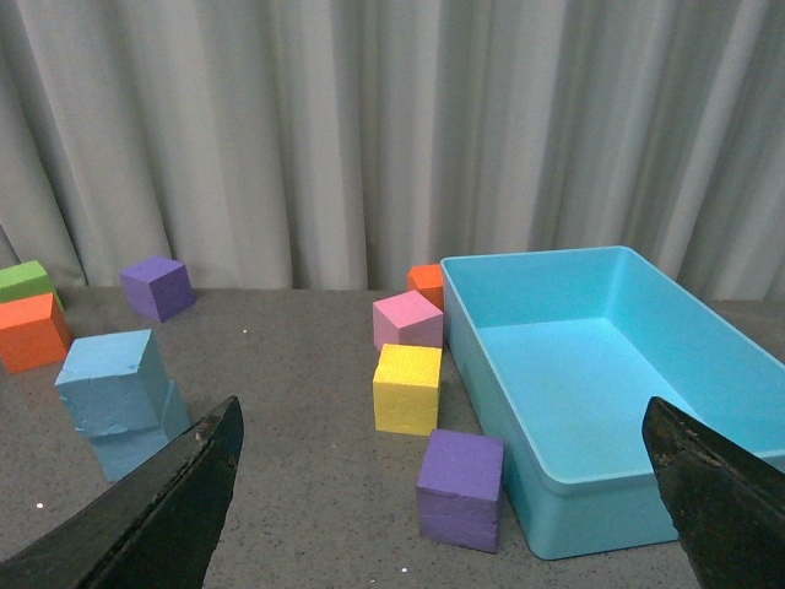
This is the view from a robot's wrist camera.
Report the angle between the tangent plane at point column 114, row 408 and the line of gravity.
4 degrees
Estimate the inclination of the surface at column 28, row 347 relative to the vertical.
1 degree
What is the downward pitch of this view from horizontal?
29 degrees
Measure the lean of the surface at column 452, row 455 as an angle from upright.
88 degrees
